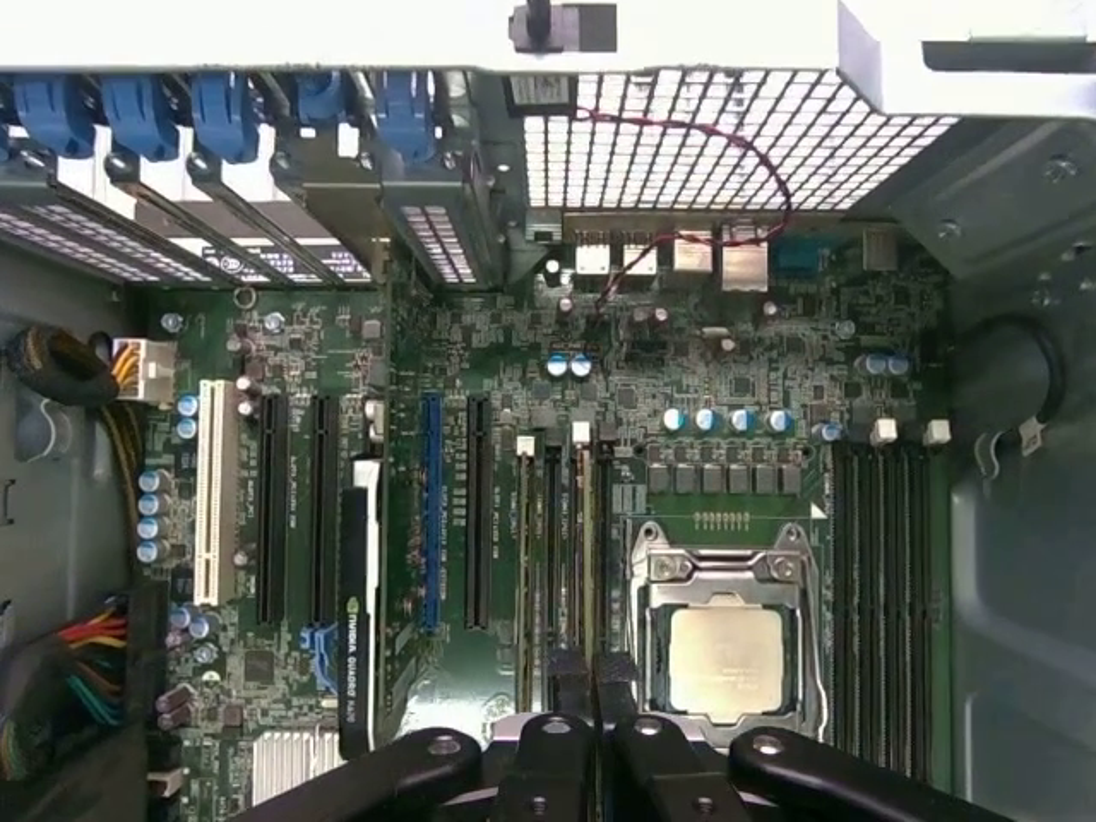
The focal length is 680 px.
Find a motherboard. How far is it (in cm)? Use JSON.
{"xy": [435, 492], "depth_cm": 26.6}
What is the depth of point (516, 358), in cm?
27.2
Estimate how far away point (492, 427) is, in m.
0.270
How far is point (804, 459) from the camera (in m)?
0.269
